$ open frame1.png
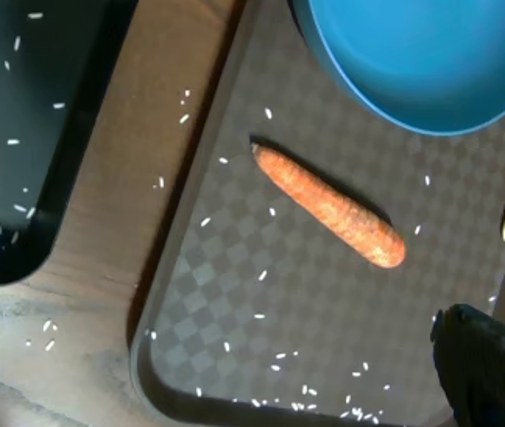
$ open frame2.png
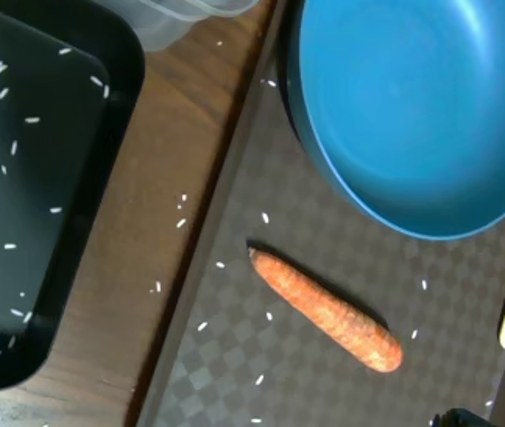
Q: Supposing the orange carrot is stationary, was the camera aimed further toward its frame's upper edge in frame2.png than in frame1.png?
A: yes
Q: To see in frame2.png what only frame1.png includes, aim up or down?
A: down
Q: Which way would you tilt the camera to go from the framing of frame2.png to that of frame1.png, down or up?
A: down
